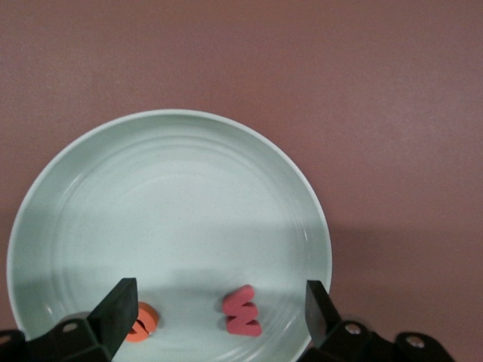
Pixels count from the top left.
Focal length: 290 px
* **required lateral move for the pale mint-green round plate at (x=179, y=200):** left
* **Camera frame vertical offset sign from the gripper's centerline for the pale mint-green round plate:** up
* **axial distance tip to the pale mint-green round plate (cm):** 4
